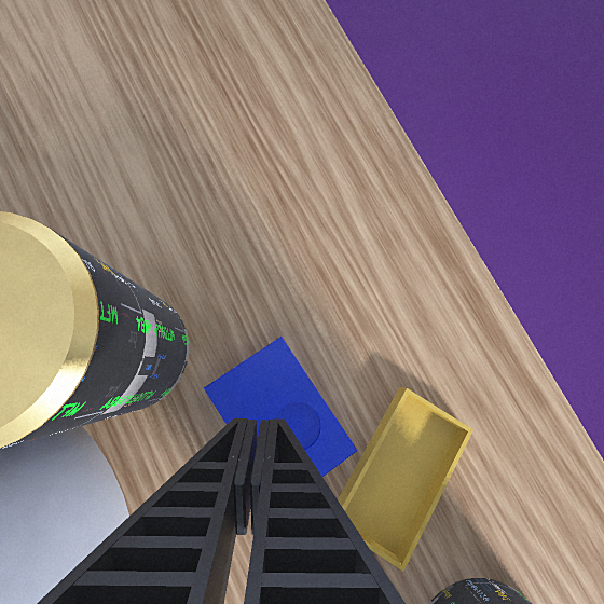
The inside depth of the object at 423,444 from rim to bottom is 1.1 cm.
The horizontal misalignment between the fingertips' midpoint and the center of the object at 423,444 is 8.2 cm.
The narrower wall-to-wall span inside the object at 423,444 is 3.8 cm.
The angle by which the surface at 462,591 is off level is 88°.
